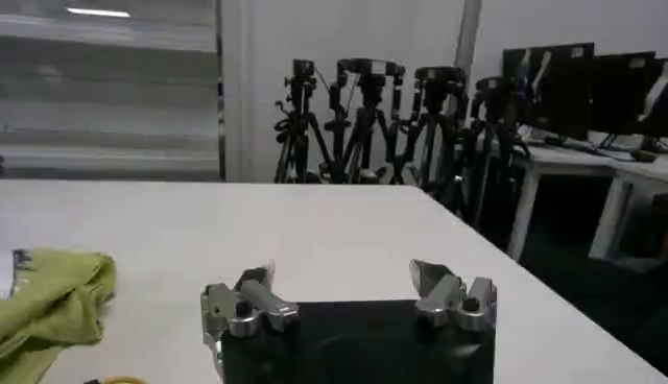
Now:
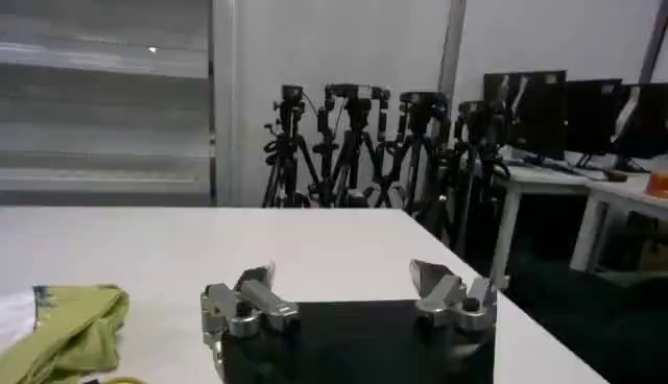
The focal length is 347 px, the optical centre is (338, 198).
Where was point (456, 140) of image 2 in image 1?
[473, 119]
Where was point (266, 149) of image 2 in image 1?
[277, 128]
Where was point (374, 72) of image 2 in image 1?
[388, 47]
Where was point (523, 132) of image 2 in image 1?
[544, 110]
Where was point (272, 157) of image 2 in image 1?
[283, 135]
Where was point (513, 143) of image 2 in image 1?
[533, 122]
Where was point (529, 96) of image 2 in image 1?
[552, 72]
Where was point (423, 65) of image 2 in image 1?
[439, 40]
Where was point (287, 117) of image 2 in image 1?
[298, 93]
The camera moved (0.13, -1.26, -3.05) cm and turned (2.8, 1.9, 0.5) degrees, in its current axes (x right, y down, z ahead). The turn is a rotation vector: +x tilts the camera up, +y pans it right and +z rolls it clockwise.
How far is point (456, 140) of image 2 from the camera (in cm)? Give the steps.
Match in image 1: (473, 119)
Lens distortion: small
With the camera's turn undone = (473, 119) rotated by (-2.8, -1.9, -0.5) degrees = (458, 136)
Shift in y = 136 - 140 = -4 px, too small to triangulate
Depth: about 166.9 cm
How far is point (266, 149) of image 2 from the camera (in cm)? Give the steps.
Match in image 1: (277, 128)
Lens distortion: small
With the camera's turn undone = (277, 128) rotated by (-2.8, -1.9, -0.5) degrees = (265, 146)
Shift in y = 146 - 149 = -3 px, too small to triangulate
Depth: about 144.8 cm
